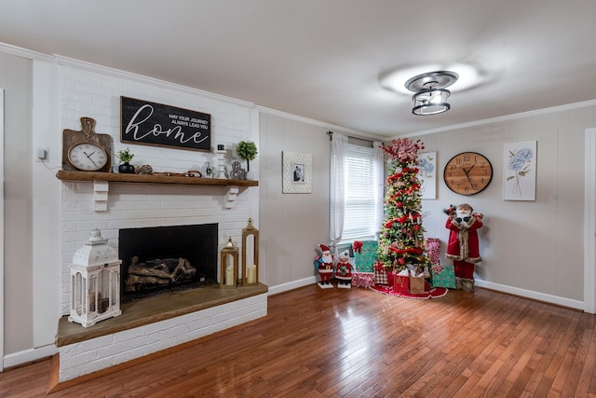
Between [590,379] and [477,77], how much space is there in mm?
2530

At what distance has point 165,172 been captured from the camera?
9.06 feet

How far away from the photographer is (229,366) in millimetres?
2193

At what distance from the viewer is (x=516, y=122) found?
12.2 feet

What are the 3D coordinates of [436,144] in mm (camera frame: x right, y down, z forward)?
(2243, -876, 4547)

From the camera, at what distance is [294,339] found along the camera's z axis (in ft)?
8.50

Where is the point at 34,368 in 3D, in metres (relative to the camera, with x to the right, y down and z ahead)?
(-2.03, 1.31, 2.16)

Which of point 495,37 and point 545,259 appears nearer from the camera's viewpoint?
point 495,37

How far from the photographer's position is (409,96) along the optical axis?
3086 mm

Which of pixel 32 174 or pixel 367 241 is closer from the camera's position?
pixel 32 174

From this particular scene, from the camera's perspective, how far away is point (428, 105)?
277 centimetres

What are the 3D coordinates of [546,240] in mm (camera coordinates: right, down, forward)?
(3114, 514, 3518)

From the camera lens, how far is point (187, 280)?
3113 mm

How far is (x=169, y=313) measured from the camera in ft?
7.98

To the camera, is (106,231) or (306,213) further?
(306,213)

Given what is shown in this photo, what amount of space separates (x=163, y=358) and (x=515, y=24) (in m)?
3.52

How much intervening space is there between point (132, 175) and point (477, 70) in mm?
3118

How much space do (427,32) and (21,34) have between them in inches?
111

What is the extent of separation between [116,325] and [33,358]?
2.52 feet

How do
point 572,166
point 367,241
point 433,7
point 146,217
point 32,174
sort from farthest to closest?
point 367,241, point 572,166, point 146,217, point 32,174, point 433,7

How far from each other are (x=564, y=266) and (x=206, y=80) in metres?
4.62

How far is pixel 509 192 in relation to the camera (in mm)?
3785

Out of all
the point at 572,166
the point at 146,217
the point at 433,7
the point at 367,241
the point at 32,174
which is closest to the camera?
the point at 433,7
